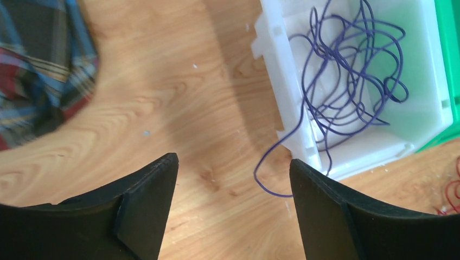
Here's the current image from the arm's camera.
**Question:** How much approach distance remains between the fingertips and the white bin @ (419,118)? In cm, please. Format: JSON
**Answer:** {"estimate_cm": 5.7}

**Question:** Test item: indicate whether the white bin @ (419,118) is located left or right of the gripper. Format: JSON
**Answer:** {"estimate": "right"}

